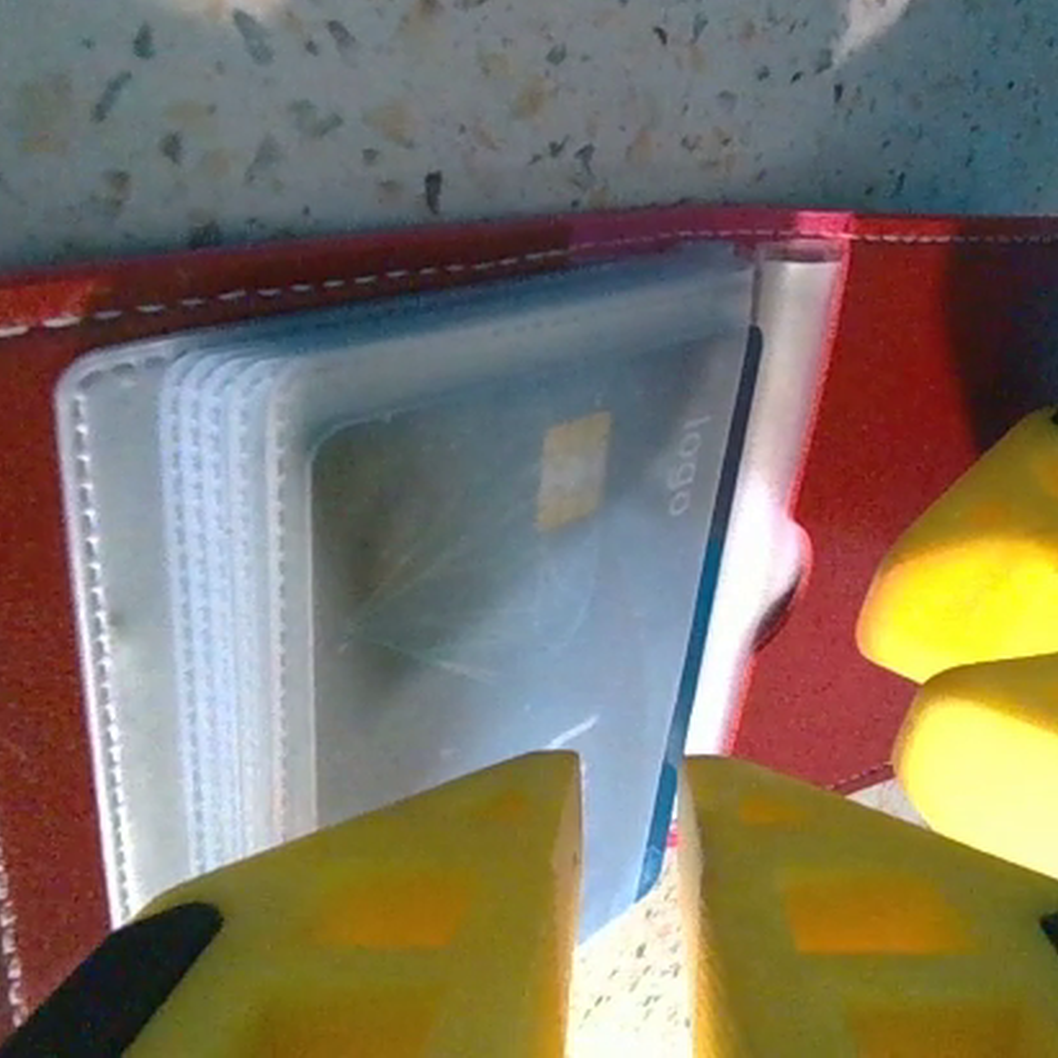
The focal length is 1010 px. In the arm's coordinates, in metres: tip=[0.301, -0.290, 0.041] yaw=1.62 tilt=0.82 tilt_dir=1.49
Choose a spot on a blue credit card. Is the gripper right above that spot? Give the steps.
Blue credit card: at (487, 570)
Where the gripper would land: (506, 707)
Error right in the image ≈ 0.000 m
Error up in the image ≈ 0.018 m
Image right, in the arm's axes = (cos(yaw), sin(yaw)) = (cos(1.62), sin(1.62)) = (-0.049, 0.999)
Image up, in the arm's axes = (-sin(yaw), cos(yaw)) = (-0.999, -0.049)
Move = error right × image right + error up × image up = 0.000 × (-0.049, 0.999) + 0.018 × (-0.999, -0.049) = (-0.018, -0.001) m
New position = tip + move = (0.301, -0.290) + (-0.018, -0.001) = (0.283, -0.291) m
Length of the move = √((-0.018)² + (-0.001)²) = 0.018 m
Lined up (within 0.02 m)? 0.018 < 0.02, so yes
